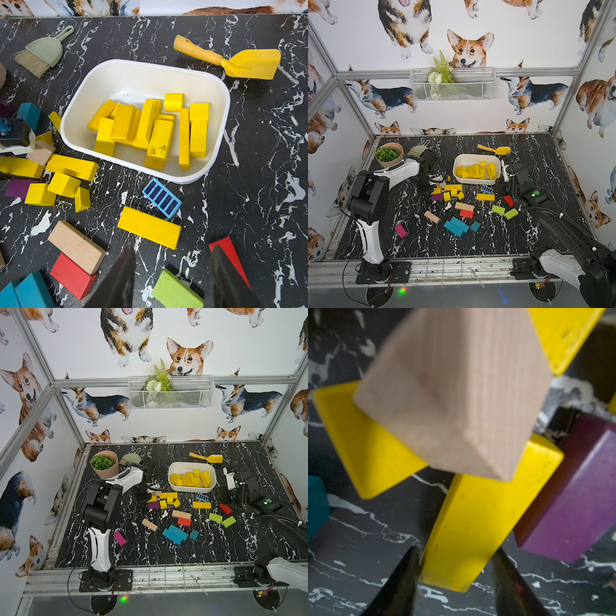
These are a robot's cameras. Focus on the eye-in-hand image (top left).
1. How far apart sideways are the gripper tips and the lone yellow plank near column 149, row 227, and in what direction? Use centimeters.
3.6 cm to the left.
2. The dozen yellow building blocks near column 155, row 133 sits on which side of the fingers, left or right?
Left.
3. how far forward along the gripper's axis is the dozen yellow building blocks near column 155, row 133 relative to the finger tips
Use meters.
0.200 m.
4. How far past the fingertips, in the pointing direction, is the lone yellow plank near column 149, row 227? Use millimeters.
115 mm.
